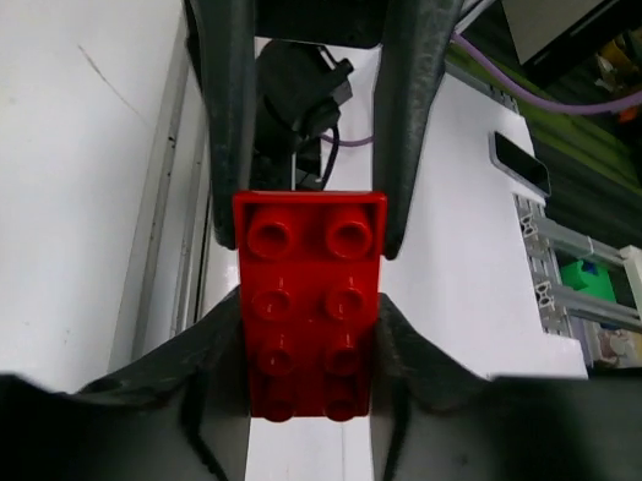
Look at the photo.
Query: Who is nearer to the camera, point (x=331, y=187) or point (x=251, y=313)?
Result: point (x=251, y=313)
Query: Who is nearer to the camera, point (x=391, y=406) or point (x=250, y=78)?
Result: point (x=391, y=406)
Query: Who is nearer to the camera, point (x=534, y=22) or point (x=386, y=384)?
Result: point (x=386, y=384)
